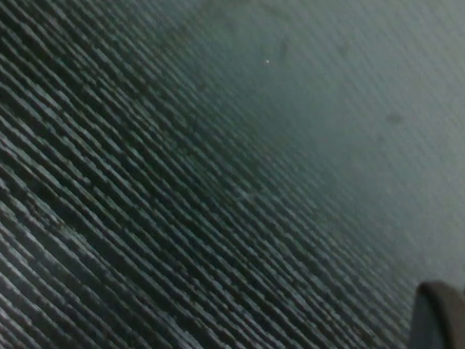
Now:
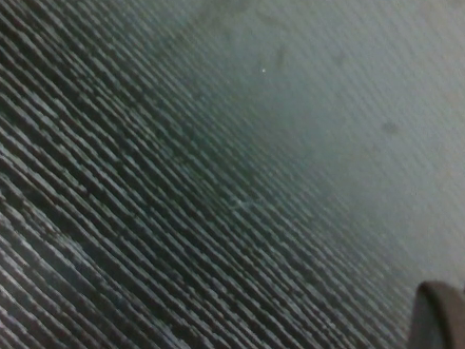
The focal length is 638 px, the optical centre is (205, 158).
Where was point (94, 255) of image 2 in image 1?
[98, 247]
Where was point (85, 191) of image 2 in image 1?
[90, 183]
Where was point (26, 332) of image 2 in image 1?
[31, 324]
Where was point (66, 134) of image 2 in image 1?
[70, 126]
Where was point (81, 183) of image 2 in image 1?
[85, 175]
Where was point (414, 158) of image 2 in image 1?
[420, 149]
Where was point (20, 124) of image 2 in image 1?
[24, 116]
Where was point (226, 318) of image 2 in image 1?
[230, 310]
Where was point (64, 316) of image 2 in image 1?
[69, 308]
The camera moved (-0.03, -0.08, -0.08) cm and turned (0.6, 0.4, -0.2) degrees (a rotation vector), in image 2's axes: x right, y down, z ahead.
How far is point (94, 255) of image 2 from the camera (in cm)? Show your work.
Same point in image 1: (98, 247)
Lens distortion: small
Without the rotation = (98, 247) rotated by (-0.6, -0.4, 0.2) degrees = (93, 254)
Disparity in x = 93 - 94 = -1 px, too small to triangulate
Estimated depth: about 25.4 cm
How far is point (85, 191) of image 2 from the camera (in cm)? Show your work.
Same point in image 1: (90, 183)
Lens distortion: small
Without the rotation = (90, 183) rotated by (-0.6, -0.4, 0.2) degrees = (85, 189)
Disparity in y = 189 - 191 = -2 px, too small to triangulate
Estimated depth: about 25.3 cm
